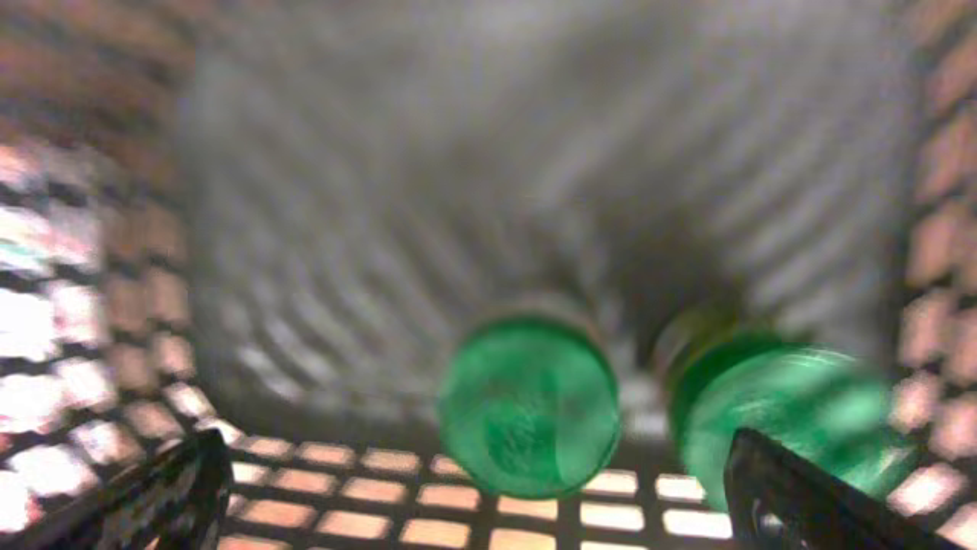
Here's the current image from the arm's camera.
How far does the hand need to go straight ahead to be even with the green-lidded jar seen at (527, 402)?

0.067 metres

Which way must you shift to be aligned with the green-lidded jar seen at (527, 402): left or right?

Right

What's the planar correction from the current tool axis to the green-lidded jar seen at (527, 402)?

Right 0.015 metres; down 0.041 metres

